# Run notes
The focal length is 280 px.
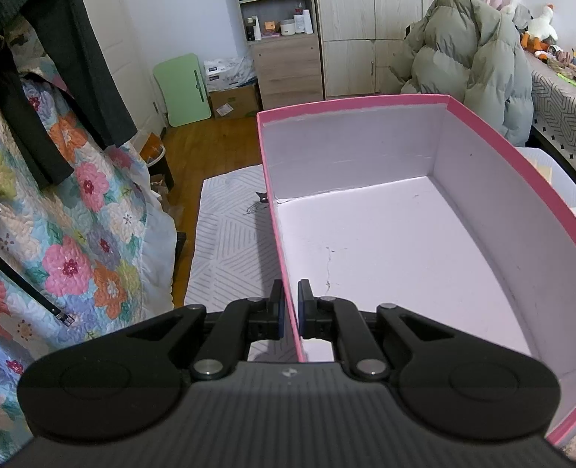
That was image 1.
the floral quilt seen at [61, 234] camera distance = 50.8 centimeters.
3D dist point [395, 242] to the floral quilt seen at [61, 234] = 70.2 centimeters.
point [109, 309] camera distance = 66.8 centimeters.
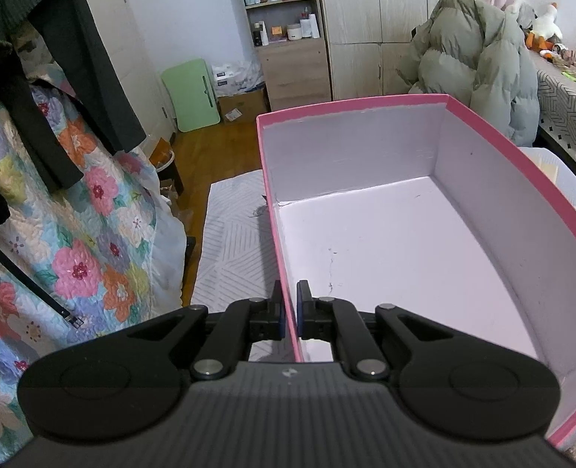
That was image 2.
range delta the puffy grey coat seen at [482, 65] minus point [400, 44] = -90.2 centimeters.
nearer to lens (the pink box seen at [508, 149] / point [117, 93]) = The pink box seen at [508, 149].
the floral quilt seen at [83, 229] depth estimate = 65.9 centimeters.
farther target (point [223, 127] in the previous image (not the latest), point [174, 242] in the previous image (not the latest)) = Point [223, 127] in the previous image (not the latest).
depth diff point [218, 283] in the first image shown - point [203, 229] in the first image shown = -4.5 centimeters.
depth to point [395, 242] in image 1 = 25.7 centimeters.
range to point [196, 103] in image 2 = 205.1 centimeters.
